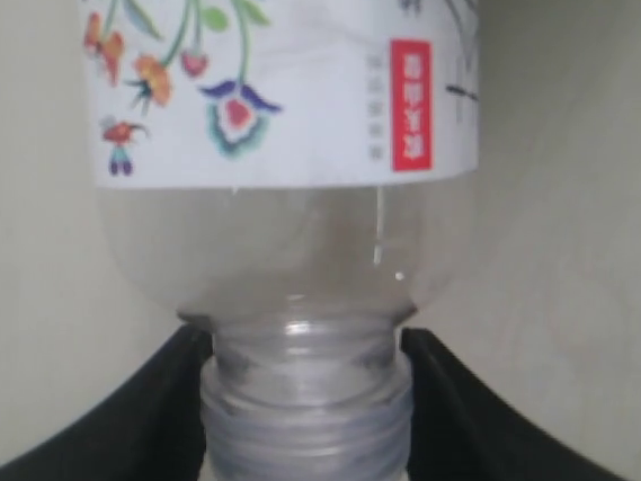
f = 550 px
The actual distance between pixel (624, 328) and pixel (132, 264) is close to 15.0 centimeters.
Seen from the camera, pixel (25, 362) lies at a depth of 22.0 centimeters.
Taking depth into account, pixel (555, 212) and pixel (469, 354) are 4.9 centimeters apart.
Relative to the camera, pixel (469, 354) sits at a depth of 16.8 centimeters.
